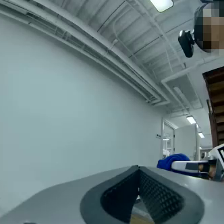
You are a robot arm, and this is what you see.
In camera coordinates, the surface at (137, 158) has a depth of 1792mm.
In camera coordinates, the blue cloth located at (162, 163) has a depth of 244mm.
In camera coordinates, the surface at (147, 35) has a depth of 1347mm.
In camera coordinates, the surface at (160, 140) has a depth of 2370mm.
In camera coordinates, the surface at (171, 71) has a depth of 1758mm.
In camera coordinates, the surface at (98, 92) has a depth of 1683mm.
